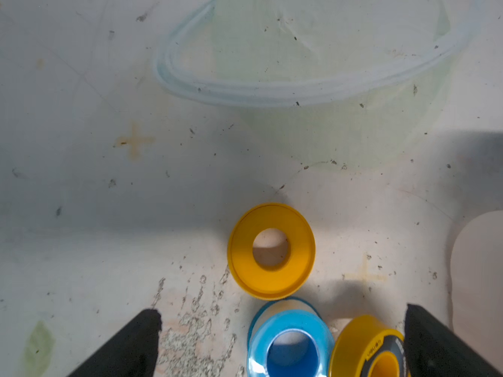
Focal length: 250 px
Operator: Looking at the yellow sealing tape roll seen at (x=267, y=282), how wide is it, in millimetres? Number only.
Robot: 56
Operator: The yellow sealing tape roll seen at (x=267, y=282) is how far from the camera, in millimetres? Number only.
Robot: 159
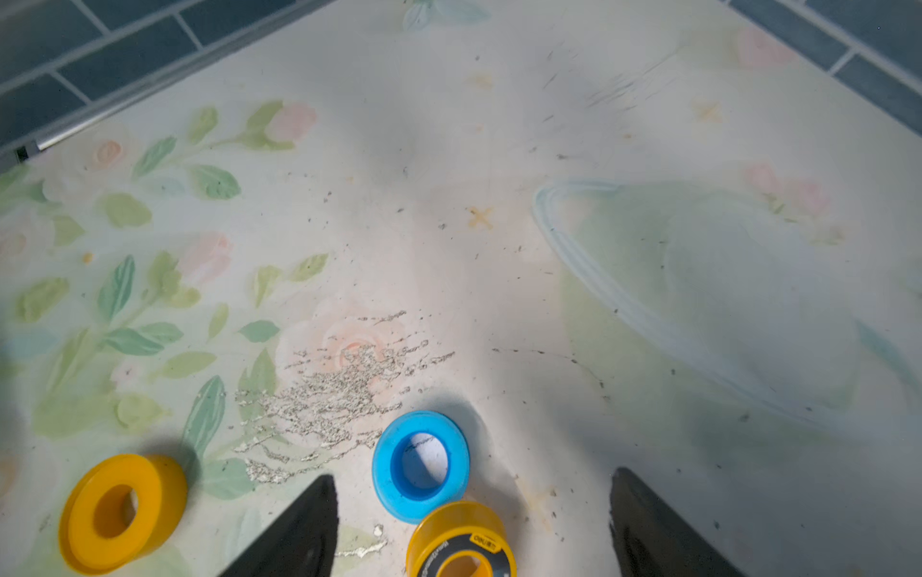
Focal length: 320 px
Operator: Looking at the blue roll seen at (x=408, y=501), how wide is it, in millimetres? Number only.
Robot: 56
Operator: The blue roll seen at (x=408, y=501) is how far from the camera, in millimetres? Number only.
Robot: 179
